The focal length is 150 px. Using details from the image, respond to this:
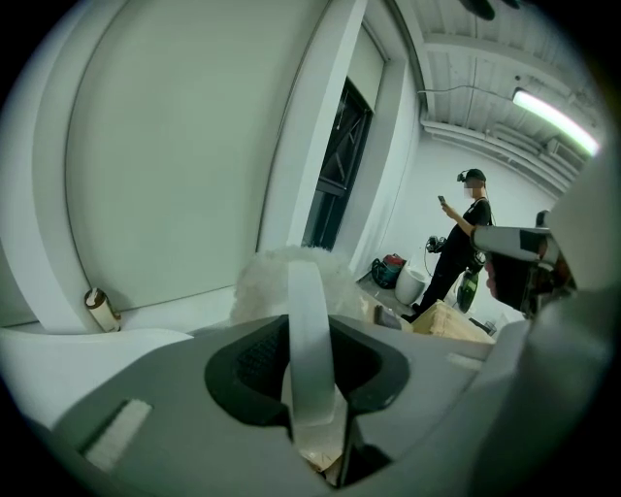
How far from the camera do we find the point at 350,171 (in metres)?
1.196

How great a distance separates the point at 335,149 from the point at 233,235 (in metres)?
1.229

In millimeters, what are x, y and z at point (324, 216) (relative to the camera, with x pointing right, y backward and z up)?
(175, -1473, 312)

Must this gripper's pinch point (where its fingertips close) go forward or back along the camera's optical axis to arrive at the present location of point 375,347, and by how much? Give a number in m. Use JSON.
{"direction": "back", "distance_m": 0.054}

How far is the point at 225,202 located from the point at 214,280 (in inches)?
14.79

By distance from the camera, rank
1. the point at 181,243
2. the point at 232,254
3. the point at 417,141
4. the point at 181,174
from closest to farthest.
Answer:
1. the point at 181,174
2. the point at 181,243
3. the point at 232,254
4. the point at 417,141

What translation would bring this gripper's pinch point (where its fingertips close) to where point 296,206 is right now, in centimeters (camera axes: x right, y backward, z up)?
(-5.1, -44.5, 21.3)

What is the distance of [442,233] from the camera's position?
5.949 ft

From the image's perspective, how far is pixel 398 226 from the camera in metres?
2.222

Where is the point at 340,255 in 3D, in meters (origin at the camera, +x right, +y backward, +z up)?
(0.325, -1.435, -0.085)

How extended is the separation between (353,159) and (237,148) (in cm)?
105.2

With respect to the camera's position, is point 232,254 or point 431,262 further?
point 431,262

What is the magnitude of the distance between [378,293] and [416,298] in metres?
0.561

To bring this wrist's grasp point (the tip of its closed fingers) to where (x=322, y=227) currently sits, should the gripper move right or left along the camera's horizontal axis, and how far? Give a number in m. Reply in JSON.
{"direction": "right", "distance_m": 0.150}

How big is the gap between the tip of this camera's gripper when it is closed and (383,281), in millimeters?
2461

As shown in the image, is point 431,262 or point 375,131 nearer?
point 375,131

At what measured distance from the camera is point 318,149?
1.643 ft

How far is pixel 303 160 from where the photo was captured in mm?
497

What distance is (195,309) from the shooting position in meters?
0.542

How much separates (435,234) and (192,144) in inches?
112.54

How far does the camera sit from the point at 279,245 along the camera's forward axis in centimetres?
63.7

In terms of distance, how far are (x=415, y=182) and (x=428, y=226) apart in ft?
2.405

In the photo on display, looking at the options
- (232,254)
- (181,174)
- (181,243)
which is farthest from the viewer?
(232,254)

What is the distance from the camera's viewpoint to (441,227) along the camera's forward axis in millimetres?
1811

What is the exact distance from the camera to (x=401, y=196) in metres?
1.838

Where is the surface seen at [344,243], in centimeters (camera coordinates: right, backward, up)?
(36.1, -138.2, 4.0)
